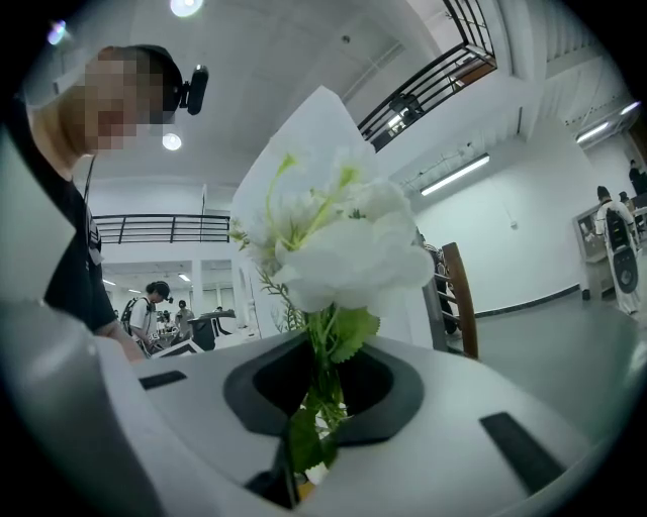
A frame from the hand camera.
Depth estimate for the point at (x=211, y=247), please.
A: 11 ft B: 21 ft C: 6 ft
A

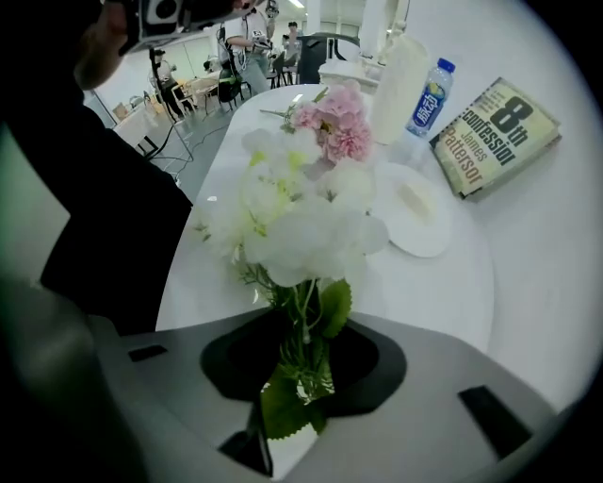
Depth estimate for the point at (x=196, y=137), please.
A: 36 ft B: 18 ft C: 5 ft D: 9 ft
C

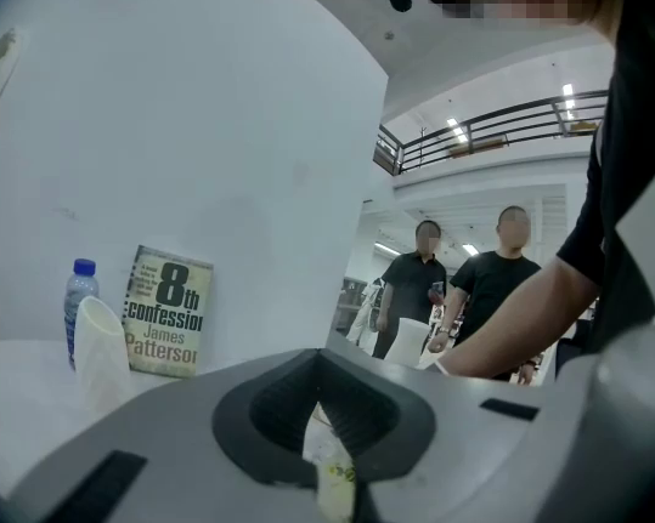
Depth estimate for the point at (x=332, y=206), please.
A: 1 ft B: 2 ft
B

